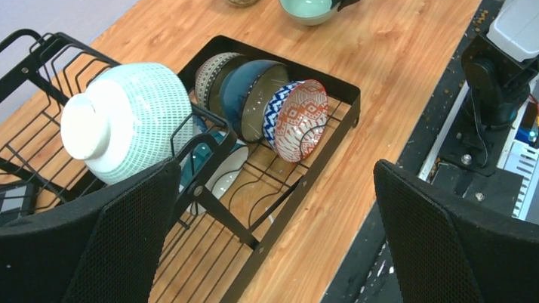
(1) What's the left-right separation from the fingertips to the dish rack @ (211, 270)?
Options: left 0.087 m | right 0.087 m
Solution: left 0.087 m
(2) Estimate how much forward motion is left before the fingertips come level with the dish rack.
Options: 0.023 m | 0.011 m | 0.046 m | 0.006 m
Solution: 0.046 m
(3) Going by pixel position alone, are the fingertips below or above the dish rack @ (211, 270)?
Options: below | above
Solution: above
